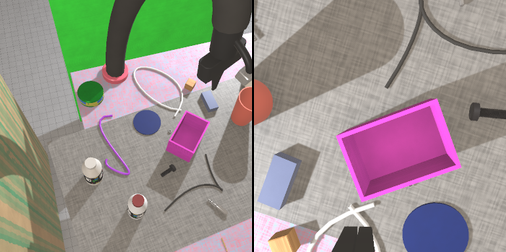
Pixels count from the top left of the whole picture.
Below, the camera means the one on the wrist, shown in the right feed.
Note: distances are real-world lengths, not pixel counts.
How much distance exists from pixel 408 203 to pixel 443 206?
4.6cm

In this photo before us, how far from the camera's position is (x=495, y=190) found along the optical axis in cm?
40.0

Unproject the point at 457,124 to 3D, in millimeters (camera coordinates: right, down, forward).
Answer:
(100, -2, 395)

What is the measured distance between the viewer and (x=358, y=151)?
399mm

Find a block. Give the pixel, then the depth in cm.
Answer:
(279, 180), 39.7 cm

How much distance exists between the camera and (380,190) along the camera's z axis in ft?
1.117

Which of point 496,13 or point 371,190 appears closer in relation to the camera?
point 371,190

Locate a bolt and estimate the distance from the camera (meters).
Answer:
(486, 112), 0.376 meters

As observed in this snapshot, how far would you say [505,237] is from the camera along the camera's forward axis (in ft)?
1.327

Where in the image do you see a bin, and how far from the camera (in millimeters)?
(398, 149), 401 millimeters

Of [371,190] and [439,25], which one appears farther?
[439,25]

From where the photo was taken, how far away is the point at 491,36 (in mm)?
383

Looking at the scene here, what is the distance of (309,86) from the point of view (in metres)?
0.405

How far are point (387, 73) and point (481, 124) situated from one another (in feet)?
0.451

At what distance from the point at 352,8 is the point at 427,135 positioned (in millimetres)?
186

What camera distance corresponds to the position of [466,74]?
389mm

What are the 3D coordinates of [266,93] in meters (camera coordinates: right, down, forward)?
(-0.142, -0.041, 0.390)

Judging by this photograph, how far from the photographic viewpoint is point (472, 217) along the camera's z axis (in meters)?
0.405

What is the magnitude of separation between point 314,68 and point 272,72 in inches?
2.19

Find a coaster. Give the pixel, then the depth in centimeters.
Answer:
(435, 234), 40.6 centimeters
